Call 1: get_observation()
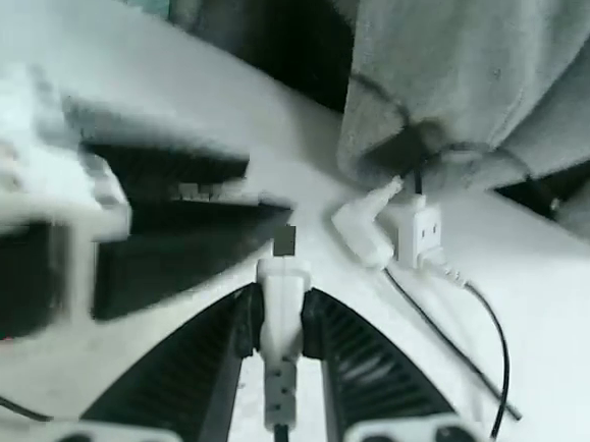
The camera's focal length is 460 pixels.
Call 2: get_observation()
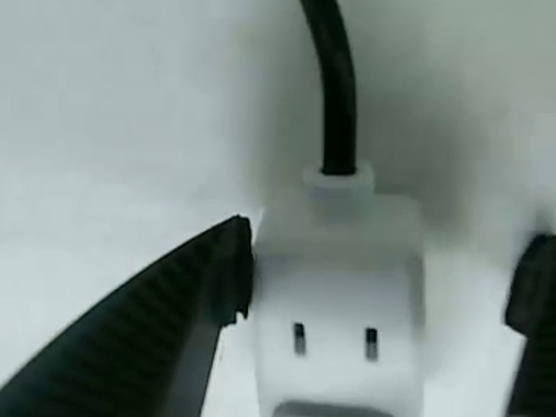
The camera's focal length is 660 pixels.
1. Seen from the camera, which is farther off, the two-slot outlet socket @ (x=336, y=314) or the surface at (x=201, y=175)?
the surface at (x=201, y=175)
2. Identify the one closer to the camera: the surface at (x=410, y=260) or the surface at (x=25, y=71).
the surface at (x=410, y=260)
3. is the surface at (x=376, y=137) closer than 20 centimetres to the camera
yes
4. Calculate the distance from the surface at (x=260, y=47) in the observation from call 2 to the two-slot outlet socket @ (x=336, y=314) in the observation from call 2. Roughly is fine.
5 centimetres
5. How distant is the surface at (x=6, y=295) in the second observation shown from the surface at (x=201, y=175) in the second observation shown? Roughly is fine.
6 centimetres
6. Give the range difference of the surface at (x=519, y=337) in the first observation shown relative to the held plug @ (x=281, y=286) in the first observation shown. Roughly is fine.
23 centimetres
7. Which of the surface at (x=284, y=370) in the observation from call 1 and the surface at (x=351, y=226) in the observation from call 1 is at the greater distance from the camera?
the surface at (x=351, y=226) in the observation from call 1
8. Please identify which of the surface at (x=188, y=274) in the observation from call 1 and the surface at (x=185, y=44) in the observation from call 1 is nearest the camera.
the surface at (x=188, y=274) in the observation from call 1
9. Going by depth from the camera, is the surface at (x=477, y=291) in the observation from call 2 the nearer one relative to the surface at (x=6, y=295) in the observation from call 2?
yes
